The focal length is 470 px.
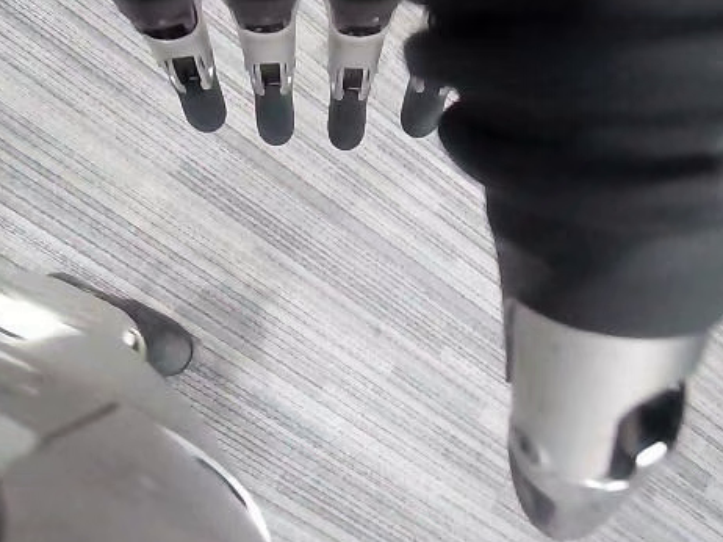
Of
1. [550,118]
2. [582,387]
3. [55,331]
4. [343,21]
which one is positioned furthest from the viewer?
[55,331]

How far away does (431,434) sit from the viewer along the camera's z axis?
0.625 metres

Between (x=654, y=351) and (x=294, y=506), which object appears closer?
(x=654, y=351)

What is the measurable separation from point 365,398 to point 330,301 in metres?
0.128

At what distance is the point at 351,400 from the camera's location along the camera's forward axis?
1.940 ft

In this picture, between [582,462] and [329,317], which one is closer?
[582,462]

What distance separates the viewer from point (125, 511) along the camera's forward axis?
116 mm

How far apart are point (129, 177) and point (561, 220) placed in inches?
20.99

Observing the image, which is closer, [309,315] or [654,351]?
[654,351]

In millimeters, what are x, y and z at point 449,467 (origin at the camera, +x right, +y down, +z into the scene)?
(112, 251, 632)

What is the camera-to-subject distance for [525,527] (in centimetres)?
66.4

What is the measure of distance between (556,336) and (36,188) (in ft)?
1.828

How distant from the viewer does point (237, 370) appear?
548 millimetres

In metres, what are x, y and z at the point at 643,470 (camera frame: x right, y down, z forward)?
(0.052, 0.037, 0.093)

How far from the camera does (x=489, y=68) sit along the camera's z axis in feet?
0.204

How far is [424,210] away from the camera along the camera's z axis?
630 mm

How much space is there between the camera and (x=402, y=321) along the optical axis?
0.616 metres

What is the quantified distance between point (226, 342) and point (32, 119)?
317 millimetres

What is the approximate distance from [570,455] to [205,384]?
1.652 feet

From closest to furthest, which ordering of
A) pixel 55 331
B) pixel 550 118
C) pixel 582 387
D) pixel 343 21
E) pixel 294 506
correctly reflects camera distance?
1. pixel 550 118
2. pixel 582 387
3. pixel 343 21
4. pixel 55 331
5. pixel 294 506

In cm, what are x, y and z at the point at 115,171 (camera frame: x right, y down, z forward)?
(-27.2, -11.0, 50.4)

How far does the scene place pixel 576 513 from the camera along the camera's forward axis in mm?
104

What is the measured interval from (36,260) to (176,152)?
0.185m
